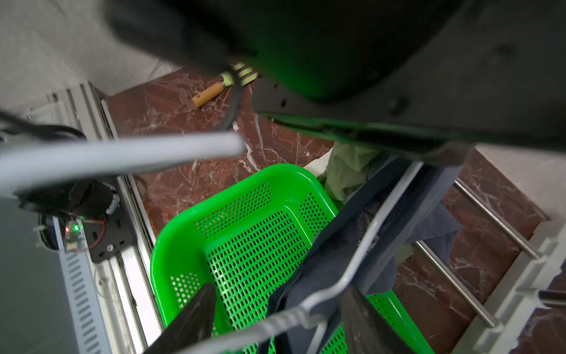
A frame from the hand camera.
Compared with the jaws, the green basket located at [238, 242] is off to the left.
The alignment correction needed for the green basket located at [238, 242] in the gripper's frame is 2.8 in to the left and 6.8 in down.
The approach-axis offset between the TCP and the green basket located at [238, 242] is 8.4 in.
